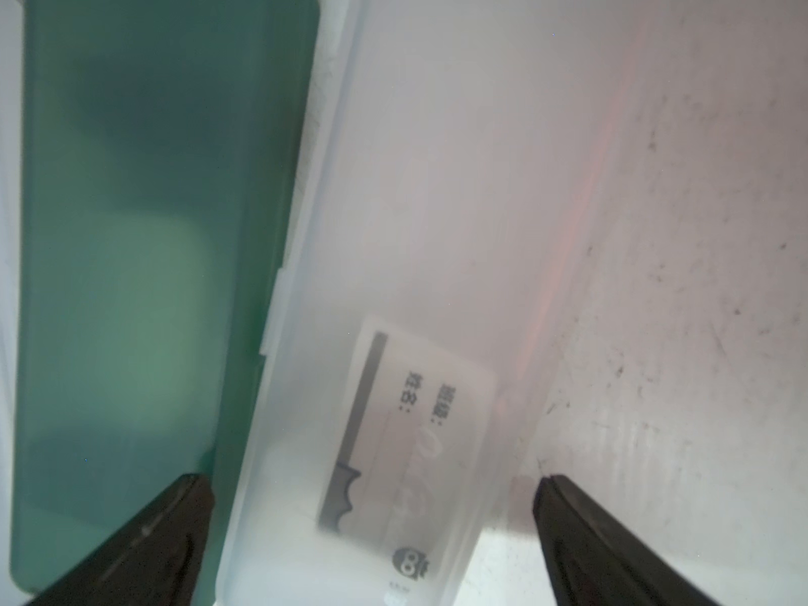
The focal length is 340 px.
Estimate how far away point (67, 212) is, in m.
0.102
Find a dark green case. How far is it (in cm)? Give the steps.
Pixel: (147, 262)
Opposite edges: (20, 297), (267, 303)
Size in the image = √((267 - 20)² + (303 - 297)²) = 247 px
True size ≈ 7.9 cm
Distance from the camera = focal length × true size / size in the image = 340 × 7.9 / 247 = 10.9 cm
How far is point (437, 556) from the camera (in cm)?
11.6
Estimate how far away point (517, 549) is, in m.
0.115
